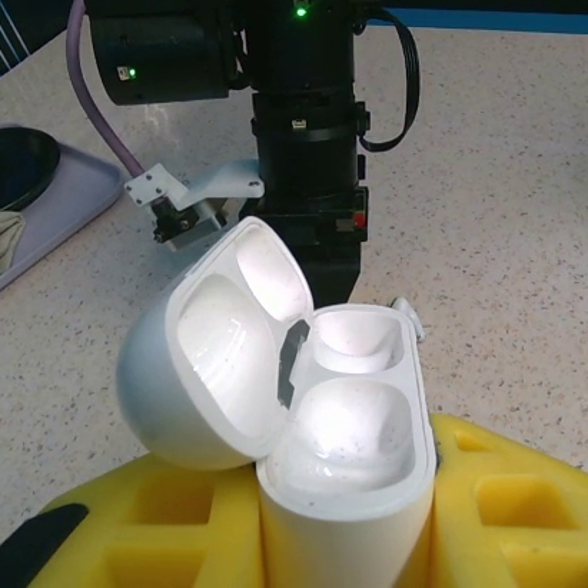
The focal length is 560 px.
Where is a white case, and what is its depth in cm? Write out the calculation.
Pixel: (235, 376)
Endpoints: (182, 277), (418, 538)
Apparent size = √((418 − 182)² + (538 − 277)²) = 352 px
Physical size ≈ 3.9 cm
Depth = focal length × physical size / apparent size = 560 × 3.9 / 352 = 6.2 cm
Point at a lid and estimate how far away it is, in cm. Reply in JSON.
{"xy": [209, 409], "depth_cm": 5.6}
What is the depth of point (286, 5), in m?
0.255
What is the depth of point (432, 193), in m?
0.451
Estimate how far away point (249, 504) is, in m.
0.062
